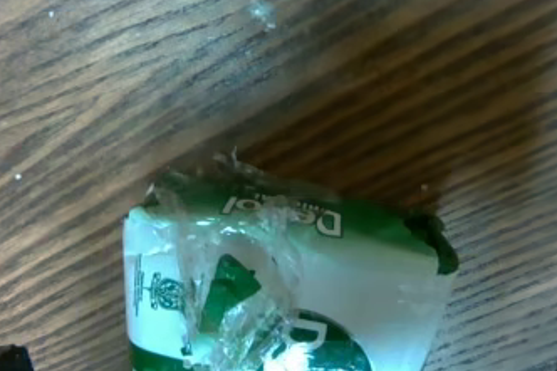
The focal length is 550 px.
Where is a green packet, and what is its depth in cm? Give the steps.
Position in the image: (287, 279)
Edges: (127, 323), (436, 325)
Size in the image = √((436 - 127)² + (325 - 323)²) = 309 px
Actual size ≈ 5.3 cm
Depth = focal length · actual size / size in the image = 550 · 5.3 / 309 = 9.4 cm
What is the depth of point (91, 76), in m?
0.106
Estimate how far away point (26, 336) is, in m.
0.130
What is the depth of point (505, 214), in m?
0.108
